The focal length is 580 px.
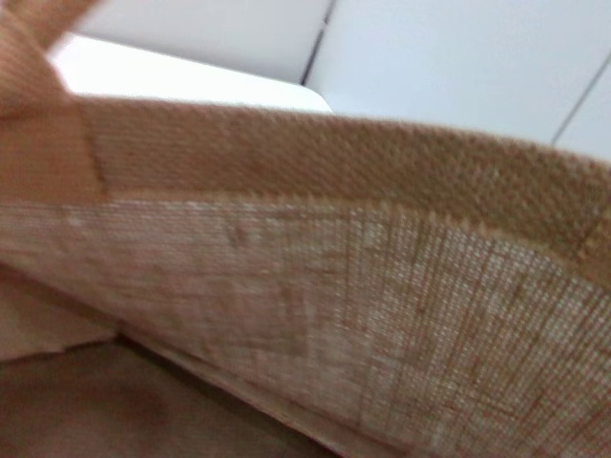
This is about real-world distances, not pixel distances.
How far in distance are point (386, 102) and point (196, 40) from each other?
9.44 inches

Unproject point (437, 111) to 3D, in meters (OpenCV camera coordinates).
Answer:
(0.115, -0.109, 0.530)

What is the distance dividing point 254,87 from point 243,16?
84 millimetres

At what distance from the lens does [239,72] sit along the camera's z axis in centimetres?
71.0

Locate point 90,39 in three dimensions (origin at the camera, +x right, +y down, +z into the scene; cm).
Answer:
(-22.9, -19.8, 60.4)

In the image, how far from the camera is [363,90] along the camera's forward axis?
63.8 centimetres

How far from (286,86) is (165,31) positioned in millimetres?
151

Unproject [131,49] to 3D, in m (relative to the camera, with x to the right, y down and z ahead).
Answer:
(-0.193, -0.194, 0.624)

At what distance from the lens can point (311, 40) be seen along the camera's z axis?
0.716 meters

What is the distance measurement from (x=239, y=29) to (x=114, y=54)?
15.4 cm

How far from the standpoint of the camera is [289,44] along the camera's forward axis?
2.332ft

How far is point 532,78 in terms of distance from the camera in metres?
0.441

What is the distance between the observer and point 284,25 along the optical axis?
69.1 cm

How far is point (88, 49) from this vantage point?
0.586 metres

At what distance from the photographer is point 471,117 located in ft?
1.620

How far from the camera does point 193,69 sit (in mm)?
641

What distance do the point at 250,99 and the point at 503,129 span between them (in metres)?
0.286

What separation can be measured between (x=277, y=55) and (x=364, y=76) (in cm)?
13.6
